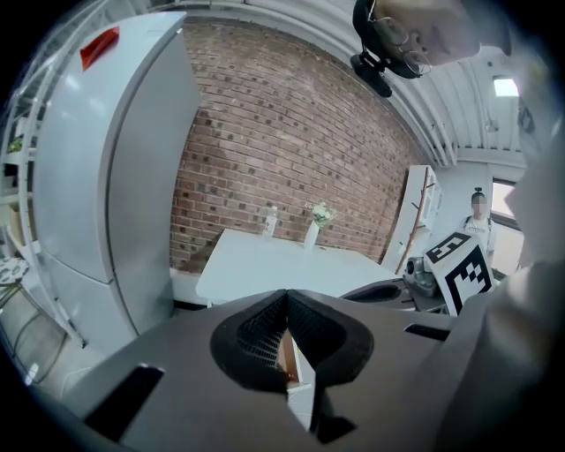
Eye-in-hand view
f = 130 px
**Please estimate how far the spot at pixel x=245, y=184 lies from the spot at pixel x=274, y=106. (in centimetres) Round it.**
57 cm

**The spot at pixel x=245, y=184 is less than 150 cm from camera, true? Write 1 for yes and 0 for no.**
1

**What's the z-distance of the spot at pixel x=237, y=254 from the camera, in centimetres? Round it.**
55 cm

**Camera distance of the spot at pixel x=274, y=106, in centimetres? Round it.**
71 cm

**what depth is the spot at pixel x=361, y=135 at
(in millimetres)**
959 mm

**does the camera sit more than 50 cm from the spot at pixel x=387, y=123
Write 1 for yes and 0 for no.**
1

